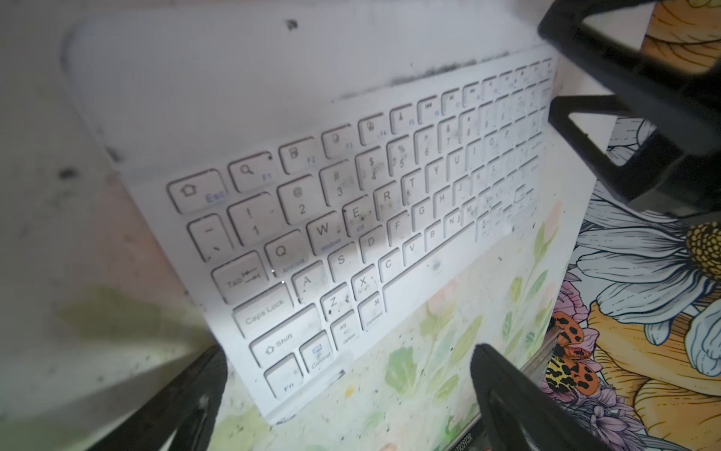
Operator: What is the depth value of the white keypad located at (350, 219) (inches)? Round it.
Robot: Roughly 5in
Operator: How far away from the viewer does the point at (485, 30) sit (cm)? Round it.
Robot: Roughly 13cm
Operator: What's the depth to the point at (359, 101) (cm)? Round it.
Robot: Roughly 10cm
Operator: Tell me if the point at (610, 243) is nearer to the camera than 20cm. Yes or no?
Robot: No
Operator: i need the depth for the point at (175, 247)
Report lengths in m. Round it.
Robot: Roughly 0.08m
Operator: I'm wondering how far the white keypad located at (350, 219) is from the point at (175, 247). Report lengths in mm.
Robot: Roughly 66mm
